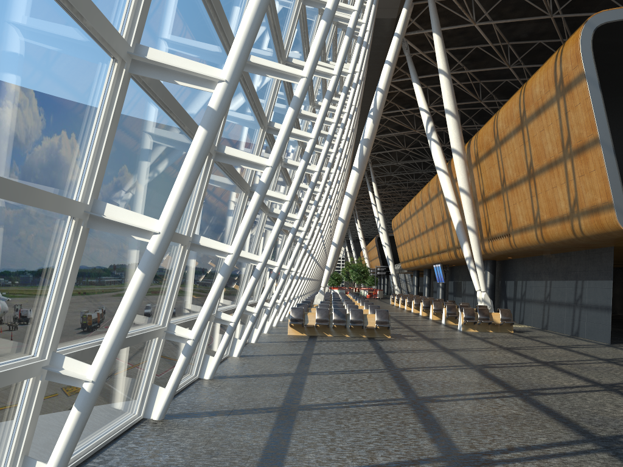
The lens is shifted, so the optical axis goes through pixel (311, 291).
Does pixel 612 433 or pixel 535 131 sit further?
pixel 535 131

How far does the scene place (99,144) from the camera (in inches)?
147

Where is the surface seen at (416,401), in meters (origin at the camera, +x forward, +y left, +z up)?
(7.83, -1.53, -1.61)

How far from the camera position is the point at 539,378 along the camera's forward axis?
10088 millimetres

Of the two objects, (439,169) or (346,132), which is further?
(439,169)

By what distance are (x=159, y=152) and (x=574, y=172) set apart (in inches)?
510

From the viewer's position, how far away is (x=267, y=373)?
32.3ft

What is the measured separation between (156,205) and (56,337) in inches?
72.7

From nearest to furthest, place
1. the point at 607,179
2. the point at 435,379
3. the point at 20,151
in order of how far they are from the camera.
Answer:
1. the point at 20,151
2. the point at 435,379
3. the point at 607,179

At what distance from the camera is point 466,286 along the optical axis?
3440 cm

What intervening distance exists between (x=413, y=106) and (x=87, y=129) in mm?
47002

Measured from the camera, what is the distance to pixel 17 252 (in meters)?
3.18

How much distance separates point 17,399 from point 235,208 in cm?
557

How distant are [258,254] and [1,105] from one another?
9.92 meters

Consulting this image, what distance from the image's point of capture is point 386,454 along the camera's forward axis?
17.6ft

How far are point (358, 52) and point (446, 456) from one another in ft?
30.4

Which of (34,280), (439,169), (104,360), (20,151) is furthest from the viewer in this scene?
(439,169)

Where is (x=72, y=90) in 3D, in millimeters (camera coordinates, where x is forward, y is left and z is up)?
(3257, 1454, 1224)

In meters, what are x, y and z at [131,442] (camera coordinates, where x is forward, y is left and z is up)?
(5.56, 1.87, -1.56)

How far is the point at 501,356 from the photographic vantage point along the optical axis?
1319cm

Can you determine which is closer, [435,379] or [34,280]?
[34,280]

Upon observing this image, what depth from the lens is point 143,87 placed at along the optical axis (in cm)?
420

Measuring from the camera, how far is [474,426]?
21.4 ft
